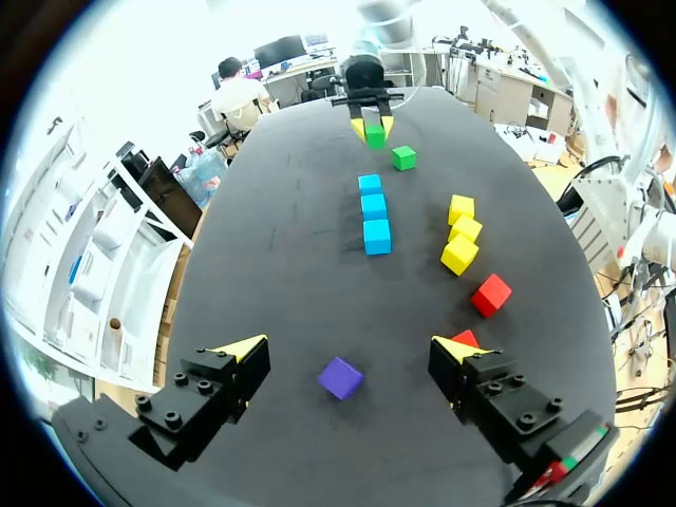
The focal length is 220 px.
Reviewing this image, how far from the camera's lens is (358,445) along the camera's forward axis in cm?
16.2

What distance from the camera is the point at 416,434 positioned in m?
0.158

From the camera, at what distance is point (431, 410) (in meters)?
0.169

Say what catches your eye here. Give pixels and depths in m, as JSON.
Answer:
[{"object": "purple cube", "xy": [340, 377], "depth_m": 0.179}]

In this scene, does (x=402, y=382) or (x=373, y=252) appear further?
(x=373, y=252)

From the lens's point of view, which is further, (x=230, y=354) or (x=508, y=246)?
(x=508, y=246)

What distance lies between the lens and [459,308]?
22.0 cm

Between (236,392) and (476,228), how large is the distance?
27.3 centimetres

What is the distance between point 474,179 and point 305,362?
0.374m

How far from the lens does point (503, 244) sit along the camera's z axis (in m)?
0.248

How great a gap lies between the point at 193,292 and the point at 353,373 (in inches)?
11.17

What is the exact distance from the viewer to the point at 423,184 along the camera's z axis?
0.328m

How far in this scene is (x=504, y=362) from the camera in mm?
60

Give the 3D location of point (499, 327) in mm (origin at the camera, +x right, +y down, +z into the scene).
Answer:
(167, 77, 197)

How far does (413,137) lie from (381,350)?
41.4 centimetres

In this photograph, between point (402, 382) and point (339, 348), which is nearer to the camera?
point (402, 382)

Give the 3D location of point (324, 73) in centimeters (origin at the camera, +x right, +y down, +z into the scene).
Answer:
(-24.7, -195.5, 174.2)

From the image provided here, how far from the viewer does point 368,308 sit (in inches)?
9.46
